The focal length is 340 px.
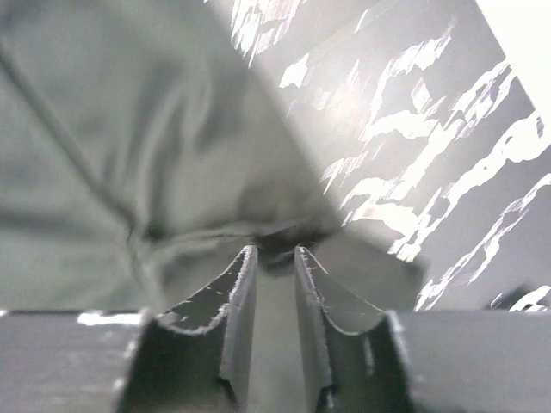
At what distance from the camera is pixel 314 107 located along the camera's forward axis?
208mm

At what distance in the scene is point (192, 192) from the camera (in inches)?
7.96

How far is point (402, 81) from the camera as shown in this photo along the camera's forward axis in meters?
0.215

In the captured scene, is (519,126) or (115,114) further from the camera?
(519,126)

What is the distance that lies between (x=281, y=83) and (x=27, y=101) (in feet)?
0.465

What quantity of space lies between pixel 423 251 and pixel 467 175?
61 mm

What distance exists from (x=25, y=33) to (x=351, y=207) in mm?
209

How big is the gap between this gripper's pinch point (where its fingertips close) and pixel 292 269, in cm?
6.8

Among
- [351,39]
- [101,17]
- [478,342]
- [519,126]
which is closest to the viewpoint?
[478,342]

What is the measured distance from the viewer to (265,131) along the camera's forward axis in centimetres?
20.5

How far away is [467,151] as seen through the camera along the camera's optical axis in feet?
0.748

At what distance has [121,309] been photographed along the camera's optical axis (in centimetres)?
20.1

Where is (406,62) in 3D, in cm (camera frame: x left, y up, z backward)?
(-8.2, 9.5, -21.4)

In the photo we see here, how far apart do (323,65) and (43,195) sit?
18.0 cm

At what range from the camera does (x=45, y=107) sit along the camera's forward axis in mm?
184

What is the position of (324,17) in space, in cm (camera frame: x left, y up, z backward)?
(-2.7, 11.7, -20.3)

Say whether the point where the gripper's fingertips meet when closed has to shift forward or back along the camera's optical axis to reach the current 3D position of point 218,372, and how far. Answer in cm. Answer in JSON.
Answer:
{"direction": "back", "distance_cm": 6.3}

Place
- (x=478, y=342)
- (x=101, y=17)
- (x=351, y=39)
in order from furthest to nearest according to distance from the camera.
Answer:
(x=351, y=39)
(x=101, y=17)
(x=478, y=342)

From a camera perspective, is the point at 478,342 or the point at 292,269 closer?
the point at 478,342

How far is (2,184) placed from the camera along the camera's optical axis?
0.185m

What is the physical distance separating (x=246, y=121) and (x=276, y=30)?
57 mm

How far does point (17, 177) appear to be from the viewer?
18.6 centimetres

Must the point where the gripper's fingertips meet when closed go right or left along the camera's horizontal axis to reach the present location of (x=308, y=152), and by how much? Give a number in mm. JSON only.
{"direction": "right", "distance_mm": 20}

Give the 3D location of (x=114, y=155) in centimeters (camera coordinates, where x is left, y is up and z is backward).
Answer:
(9.5, 3.2, -19.3)

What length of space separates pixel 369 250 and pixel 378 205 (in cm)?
3.1

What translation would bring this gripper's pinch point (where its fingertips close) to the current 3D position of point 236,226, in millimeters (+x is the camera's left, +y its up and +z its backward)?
(25, 9, -59)
